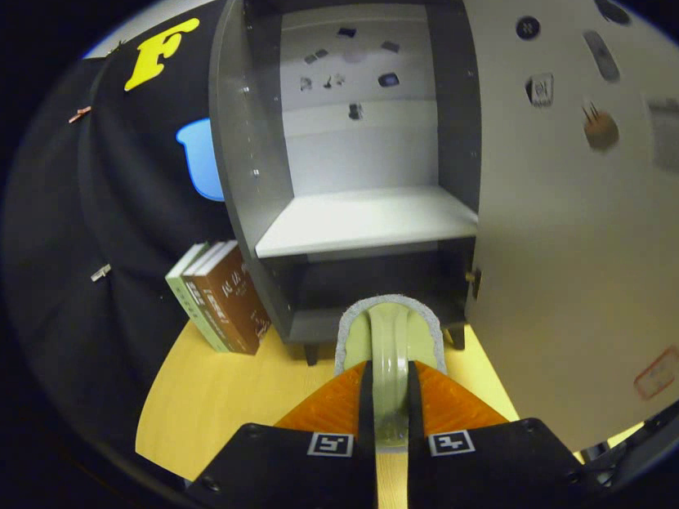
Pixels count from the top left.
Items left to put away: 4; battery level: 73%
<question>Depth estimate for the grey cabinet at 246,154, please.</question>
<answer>34.9 cm.</answer>
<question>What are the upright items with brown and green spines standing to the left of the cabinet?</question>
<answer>Books</answer>
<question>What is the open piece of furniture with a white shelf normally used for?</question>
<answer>Storing things</answer>
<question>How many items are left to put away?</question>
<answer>There are 4 items left to put away.</answer>
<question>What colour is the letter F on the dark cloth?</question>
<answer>The letter F is yellow.</answer>
